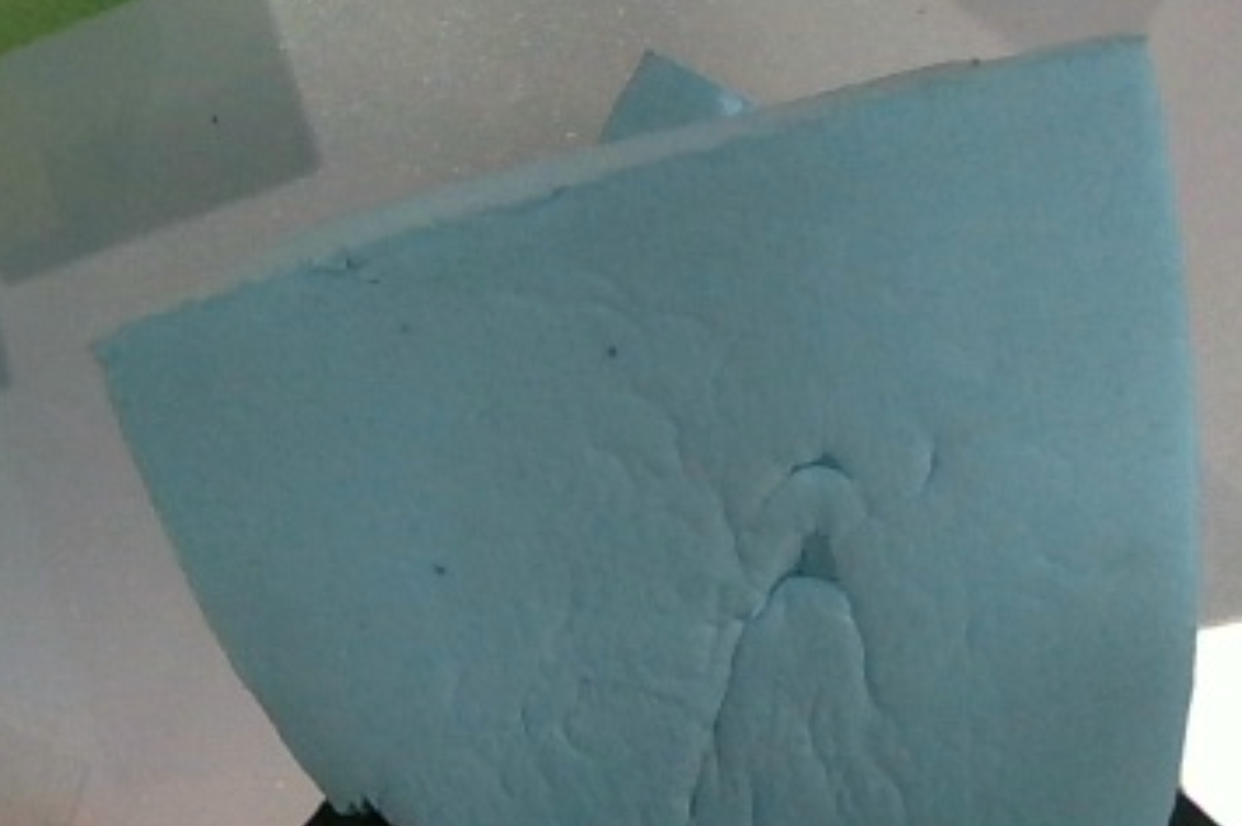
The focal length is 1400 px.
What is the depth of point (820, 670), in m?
0.081
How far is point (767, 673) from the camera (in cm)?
8.1
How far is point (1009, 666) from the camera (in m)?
0.080
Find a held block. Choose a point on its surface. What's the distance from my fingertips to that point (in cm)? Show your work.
Where the fingertips would meet: pixel (719, 738), depth ≈ 10.2 cm
Held block: pixel (739, 596), depth ≈ 8.1 cm
Forward = object depth - fingertip depth = 8.1 - 10.2 = -2.1 cm
Right of the fingertips ≈ -0.1 cm
Down from the fingertips ≈ -1.3 cm
Distance = √(forward² + right² + down²) = √((-2.1)² + (-0.1)² + (-1.3)²) = 2.5 cm
